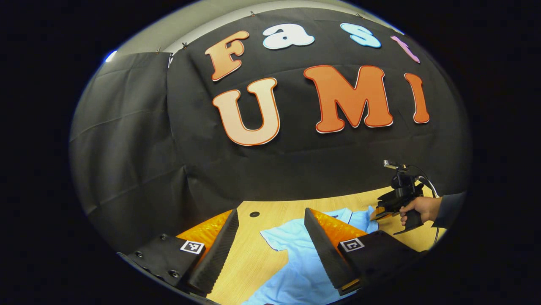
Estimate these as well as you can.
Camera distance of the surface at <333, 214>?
0.509 metres
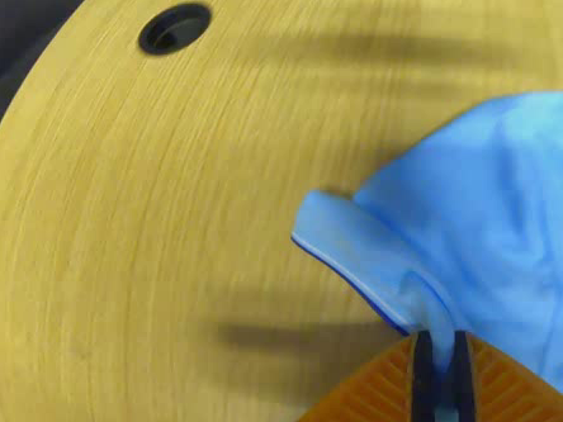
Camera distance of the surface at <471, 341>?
0.120 metres
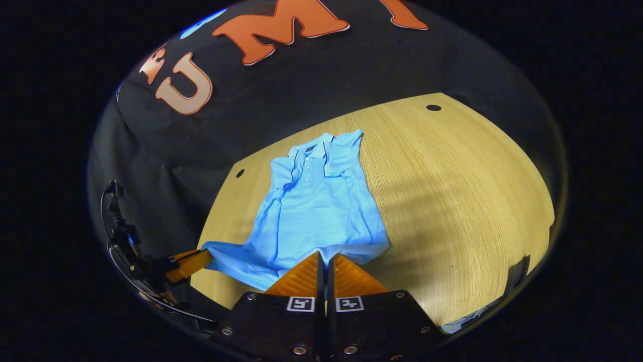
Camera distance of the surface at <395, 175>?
0.305 metres
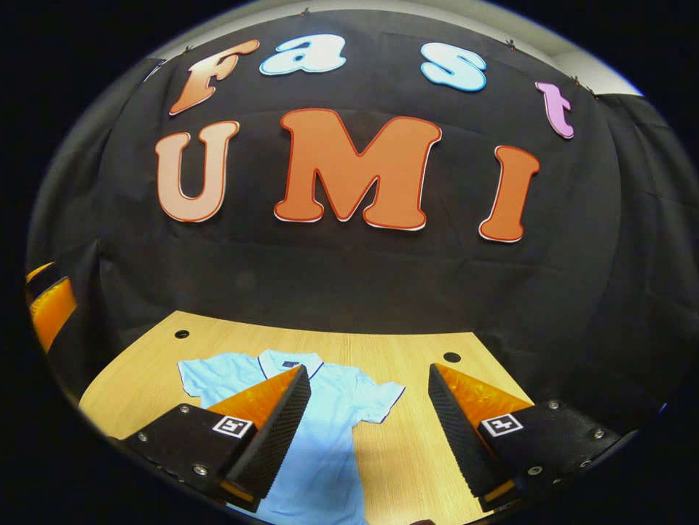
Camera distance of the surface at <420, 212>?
0.512 metres
